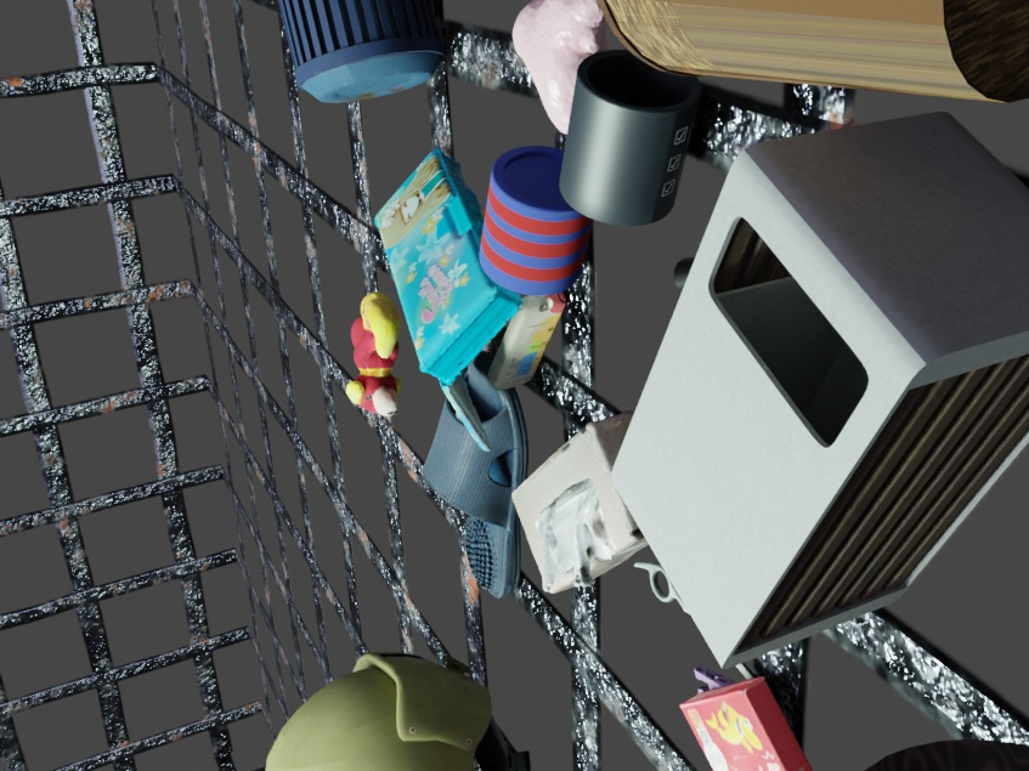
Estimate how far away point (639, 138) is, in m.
0.630
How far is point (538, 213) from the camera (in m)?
0.755
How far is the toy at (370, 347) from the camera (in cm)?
125.1
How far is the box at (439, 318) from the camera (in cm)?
92.9
